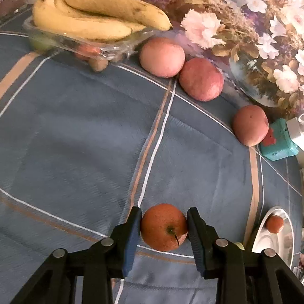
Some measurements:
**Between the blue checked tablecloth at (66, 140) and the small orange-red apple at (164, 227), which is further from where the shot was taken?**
The blue checked tablecloth.

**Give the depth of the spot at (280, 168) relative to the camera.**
Around 352mm.

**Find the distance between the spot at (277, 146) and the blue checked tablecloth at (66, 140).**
Around 384mm.

